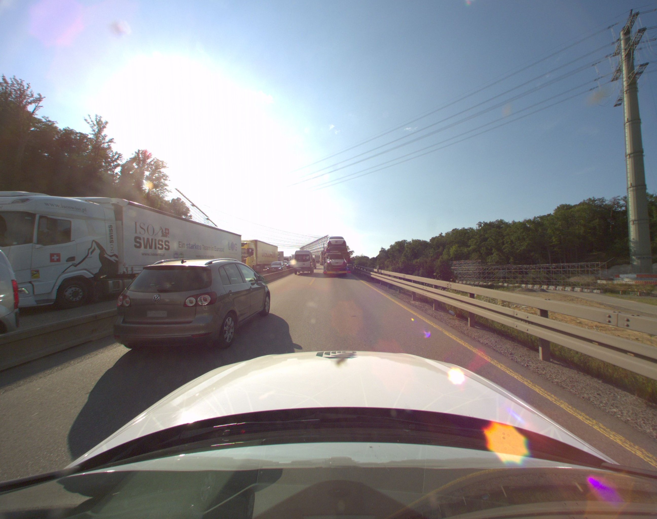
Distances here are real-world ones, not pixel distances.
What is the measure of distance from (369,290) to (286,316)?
256 inches

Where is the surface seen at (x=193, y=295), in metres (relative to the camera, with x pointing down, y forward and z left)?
(0.55, 3.68, 2.10)

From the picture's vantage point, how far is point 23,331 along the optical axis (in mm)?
3736

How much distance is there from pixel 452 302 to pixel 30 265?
8.68 m

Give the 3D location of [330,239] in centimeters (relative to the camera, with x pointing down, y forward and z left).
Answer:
(-167, 2257, 26)

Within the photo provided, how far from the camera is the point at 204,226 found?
16.4 metres

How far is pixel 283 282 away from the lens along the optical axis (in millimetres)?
17450

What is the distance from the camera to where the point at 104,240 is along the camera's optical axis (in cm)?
923

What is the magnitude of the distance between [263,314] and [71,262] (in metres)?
6.86

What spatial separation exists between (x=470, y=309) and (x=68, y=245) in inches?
468

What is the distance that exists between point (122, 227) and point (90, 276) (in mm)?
2305

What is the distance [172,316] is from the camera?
11.8 ft

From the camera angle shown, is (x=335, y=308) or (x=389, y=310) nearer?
(x=389, y=310)

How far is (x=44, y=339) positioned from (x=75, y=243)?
5954 millimetres

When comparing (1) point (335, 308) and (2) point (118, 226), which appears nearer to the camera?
(1) point (335, 308)

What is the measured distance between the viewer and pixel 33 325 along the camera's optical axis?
4.41 meters

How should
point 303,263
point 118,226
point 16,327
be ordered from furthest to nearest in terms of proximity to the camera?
point 303,263 > point 118,226 > point 16,327

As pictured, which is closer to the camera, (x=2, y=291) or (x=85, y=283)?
(x=2, y=291)

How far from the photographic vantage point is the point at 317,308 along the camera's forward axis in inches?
311

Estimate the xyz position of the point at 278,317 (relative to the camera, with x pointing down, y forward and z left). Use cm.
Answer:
(159, 670, 149)

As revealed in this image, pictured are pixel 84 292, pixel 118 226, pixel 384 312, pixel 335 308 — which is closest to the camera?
pixel 384 312

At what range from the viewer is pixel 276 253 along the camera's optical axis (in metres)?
41.5

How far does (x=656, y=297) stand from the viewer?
63.2 meters
